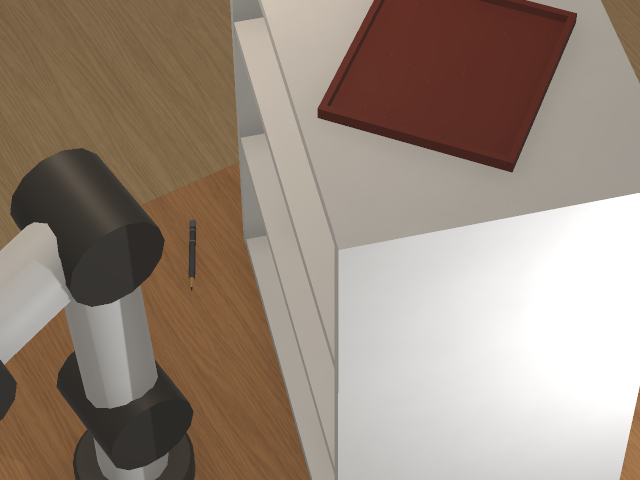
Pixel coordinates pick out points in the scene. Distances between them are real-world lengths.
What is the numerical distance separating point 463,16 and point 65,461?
2.425 feet

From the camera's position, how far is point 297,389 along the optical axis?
228.2 cm

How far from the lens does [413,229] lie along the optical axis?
170.1cm

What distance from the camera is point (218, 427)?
226.7 centimetres

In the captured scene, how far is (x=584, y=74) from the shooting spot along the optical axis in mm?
1817

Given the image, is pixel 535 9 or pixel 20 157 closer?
pixel 535 9

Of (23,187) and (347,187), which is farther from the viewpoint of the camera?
(23,187)

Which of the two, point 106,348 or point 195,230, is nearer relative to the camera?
point 106,348

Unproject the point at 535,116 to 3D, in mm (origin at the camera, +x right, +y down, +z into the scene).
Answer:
(197, -113, 1780)

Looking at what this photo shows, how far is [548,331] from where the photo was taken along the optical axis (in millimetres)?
1862

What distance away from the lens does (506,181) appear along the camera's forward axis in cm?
173.6

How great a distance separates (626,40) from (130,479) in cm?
168.1

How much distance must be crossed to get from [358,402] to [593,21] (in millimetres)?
429

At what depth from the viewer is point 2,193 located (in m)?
3.305

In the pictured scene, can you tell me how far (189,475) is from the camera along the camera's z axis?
7.186 ft

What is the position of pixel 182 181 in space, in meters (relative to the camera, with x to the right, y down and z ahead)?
(-0.234, -0.100, 3.320)

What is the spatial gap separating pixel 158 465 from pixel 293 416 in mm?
187
